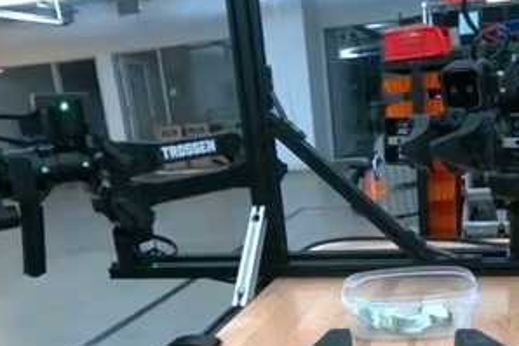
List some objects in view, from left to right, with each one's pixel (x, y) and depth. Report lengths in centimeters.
1. red plastic bin: [420, 40]; 247.0 cm
2. clear plastic container: [429, 301]; 58.1 cm
3. orange storage bin: [443, 219]; 259.9 cm

